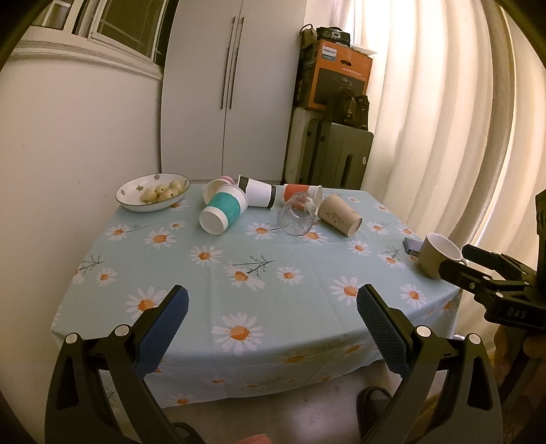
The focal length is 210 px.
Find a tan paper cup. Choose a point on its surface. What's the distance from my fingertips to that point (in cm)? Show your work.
Where the fingertips would meet: at (273, 283), depth ≈ 13.1 cm
Tan paper cup: at (339, 213), depth ≈ 44.3 cm
Forward = object depth - fingertip depth = 44.3 - 13.1 = 31.2 cm
Right of the fingertips ≈ 14.3 cm
Down from the fingertips ≈ -6.7 cm
Total distance = √(forward² + right² + down²) = √(31.2² + 14.3² + (-6.7)²) = 35.0 cm
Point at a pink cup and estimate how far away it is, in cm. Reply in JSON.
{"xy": [224, 178], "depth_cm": 49.7}
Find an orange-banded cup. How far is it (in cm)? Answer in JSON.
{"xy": [294, 188], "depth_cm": 50.4}
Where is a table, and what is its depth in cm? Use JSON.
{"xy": [239, 361], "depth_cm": 21.4}
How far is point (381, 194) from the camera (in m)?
1.250
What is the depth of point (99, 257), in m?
0.285
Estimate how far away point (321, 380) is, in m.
0.369
